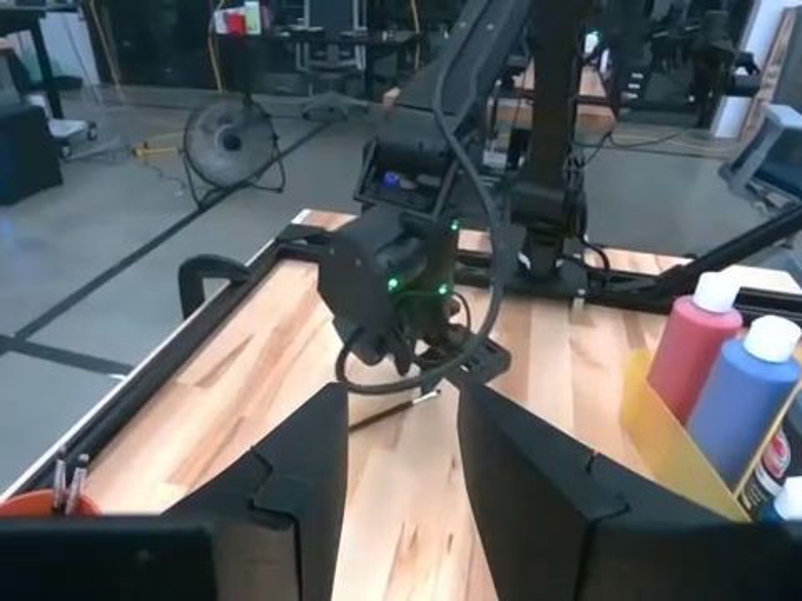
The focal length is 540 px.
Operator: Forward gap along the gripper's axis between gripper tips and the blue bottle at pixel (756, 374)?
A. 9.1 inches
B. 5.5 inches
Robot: A. 9.1 inches
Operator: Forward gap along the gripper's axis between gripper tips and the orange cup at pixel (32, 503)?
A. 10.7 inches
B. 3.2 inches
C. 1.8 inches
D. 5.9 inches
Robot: D. 5.9 inches
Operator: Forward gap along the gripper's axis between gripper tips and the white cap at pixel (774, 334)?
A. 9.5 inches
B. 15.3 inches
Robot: A. 9.5 inches
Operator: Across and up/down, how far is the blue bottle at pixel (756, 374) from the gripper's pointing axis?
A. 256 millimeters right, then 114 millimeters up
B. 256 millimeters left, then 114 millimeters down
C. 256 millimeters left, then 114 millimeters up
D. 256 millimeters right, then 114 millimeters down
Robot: D. 256 millimeters right, then 114 millimeters down
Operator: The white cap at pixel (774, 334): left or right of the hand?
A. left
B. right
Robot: B. right
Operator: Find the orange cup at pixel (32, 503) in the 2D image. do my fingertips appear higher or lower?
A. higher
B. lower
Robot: A. higher
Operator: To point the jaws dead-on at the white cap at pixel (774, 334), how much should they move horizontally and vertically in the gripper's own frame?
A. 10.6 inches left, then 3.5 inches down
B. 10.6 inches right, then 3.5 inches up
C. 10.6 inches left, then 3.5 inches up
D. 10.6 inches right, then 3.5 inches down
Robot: D. 10.6 inches right, then 3.5 inches down
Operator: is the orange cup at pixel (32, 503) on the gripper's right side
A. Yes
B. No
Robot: B. No
